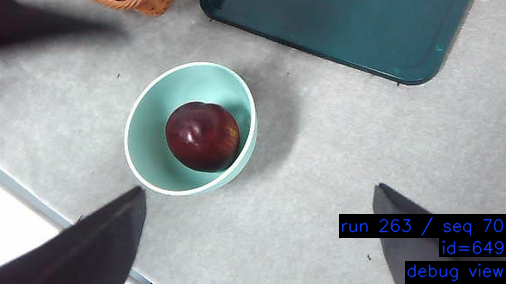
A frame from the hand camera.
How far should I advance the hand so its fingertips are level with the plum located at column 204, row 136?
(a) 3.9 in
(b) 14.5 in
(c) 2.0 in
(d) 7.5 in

(d)

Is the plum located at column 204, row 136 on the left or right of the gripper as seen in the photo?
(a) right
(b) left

(b)

